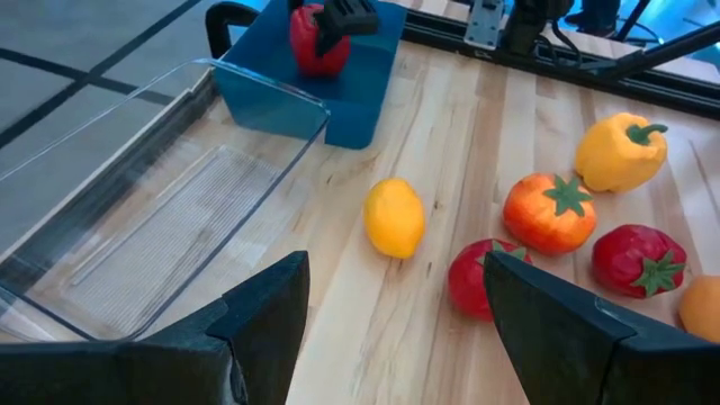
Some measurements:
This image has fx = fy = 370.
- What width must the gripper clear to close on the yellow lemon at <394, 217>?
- Around 5 cm
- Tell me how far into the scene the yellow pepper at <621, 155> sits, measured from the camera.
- Around 37 cm
